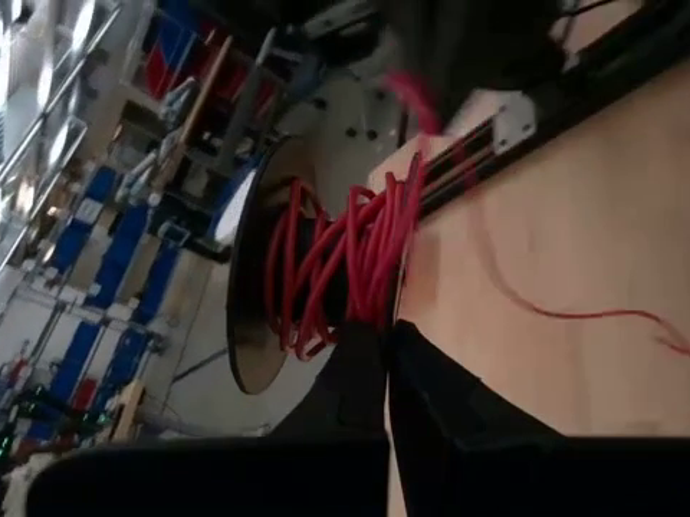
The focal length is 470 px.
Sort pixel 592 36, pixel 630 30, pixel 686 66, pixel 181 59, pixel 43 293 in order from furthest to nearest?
pixel 43 293
pixel 181 59
pixel 592 36
pixel 630 30
pixel 686 66

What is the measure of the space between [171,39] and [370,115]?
7.868ft

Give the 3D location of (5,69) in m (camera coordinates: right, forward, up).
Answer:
(-3.250, 4.462, 1.807)

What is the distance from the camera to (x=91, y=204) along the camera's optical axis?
195.19 inches

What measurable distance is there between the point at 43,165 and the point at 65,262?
1080 mm

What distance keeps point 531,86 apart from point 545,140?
64 mm

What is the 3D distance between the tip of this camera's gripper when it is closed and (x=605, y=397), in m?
0.297

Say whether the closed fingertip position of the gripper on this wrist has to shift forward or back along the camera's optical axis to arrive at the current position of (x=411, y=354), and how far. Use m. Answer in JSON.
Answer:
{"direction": "back", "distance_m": 0.022}

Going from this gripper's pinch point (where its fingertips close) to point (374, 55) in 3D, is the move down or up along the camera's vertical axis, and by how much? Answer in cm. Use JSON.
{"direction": "up", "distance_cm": 12.8}

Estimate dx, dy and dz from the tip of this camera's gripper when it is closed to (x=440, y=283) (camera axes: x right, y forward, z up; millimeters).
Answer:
(101, 441, -10)

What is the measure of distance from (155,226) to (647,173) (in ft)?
13.357

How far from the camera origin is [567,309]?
389mm

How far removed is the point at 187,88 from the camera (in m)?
3.926

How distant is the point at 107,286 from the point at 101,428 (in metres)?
2.902

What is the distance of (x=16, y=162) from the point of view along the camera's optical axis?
484.6cm

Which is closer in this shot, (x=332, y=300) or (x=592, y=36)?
(x=332, y=300)

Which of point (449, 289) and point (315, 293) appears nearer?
point (315, 293)

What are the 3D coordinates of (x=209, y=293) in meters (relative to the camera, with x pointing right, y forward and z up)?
(-1.412, 4.857, -0.368)

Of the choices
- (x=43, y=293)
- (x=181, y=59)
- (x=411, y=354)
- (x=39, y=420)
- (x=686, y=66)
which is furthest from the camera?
(x=43, y=293)

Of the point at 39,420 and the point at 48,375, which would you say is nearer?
the point at 39,420

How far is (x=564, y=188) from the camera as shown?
447mm

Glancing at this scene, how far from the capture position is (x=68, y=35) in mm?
4930

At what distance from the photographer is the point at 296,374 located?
8.539 feet

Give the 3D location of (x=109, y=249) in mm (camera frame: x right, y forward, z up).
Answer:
(-2534, 5032, 100)

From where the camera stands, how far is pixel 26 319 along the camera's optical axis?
15.198ft

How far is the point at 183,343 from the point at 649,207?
506.0cm

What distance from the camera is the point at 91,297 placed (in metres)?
4.894
